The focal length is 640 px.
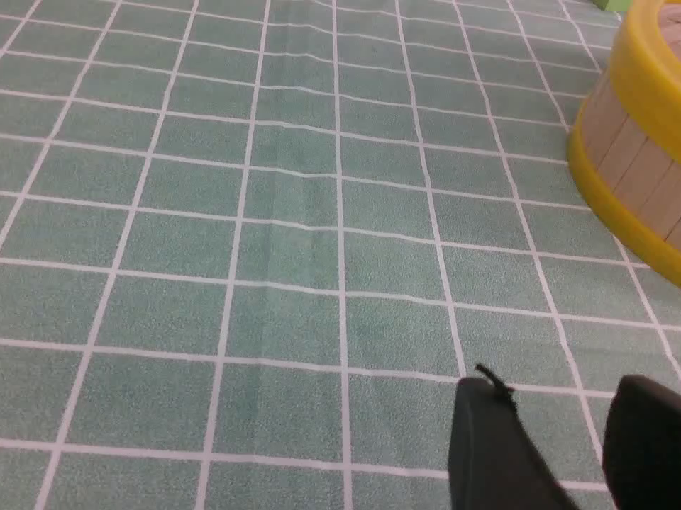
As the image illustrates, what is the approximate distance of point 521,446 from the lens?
9.1 cm

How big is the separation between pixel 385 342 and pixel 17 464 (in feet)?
0.47

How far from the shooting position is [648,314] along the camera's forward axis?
31.8cm

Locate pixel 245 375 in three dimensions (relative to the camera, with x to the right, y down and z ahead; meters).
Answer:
(-0.037, 0.047, 0.245)

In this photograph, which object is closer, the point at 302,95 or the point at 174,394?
the point at 174,394

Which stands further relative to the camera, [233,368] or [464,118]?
[464,118]

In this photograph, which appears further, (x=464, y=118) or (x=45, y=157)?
(x=464, y=118)

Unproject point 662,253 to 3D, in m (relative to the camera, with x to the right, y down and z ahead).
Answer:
(0.157, -0.001, 0.324)

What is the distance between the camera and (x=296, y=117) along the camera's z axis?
0.37 m

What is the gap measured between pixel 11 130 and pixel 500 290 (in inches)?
9.95

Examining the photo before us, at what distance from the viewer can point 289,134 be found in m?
0.36

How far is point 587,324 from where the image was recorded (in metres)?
0.30

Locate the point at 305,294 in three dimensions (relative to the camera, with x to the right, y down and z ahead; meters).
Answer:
(-0.015, 0.017, 0.280)

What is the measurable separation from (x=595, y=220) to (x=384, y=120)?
0.435 feet

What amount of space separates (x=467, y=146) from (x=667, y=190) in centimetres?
11.5

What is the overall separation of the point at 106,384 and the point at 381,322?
0.12 m

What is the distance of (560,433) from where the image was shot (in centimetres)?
25.8

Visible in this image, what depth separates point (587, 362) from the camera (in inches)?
11.33

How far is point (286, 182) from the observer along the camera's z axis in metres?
0.33

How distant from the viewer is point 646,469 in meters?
0.10

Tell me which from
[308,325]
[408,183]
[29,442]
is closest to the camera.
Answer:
[29,442]

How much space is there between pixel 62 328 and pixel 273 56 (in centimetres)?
24.3

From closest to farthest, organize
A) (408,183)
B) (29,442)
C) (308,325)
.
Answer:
(29,442), (308,325), (408,183)
